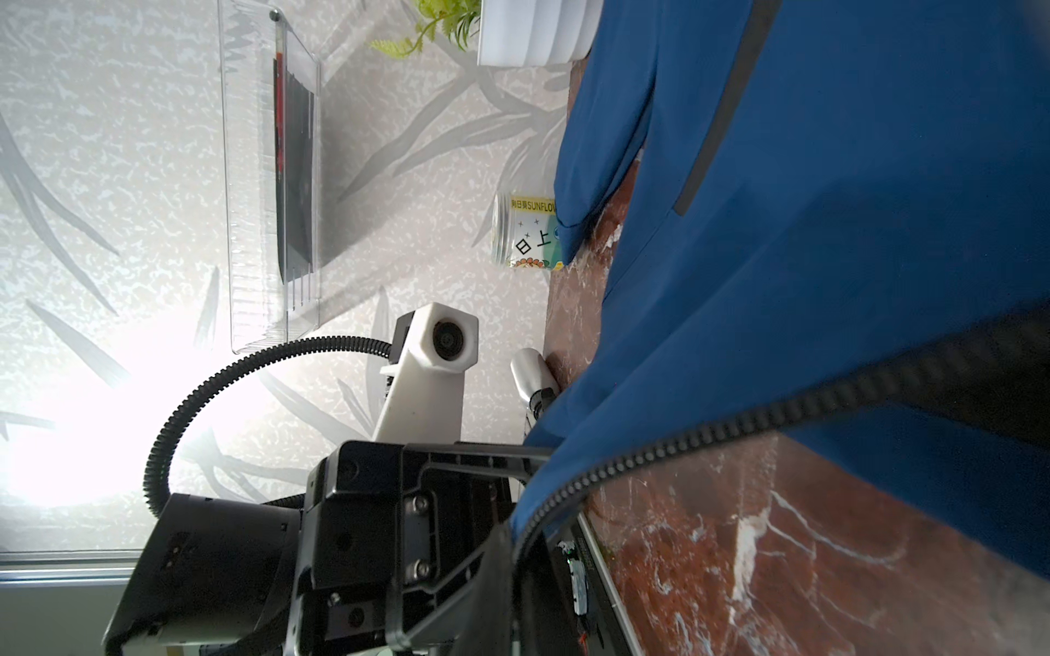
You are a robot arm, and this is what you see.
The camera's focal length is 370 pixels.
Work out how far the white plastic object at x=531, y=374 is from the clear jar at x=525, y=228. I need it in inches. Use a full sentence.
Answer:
As the crow flies, the white plastic object at x=531, y=374 to the clear jar at x=525, y=228 is 6.3in.
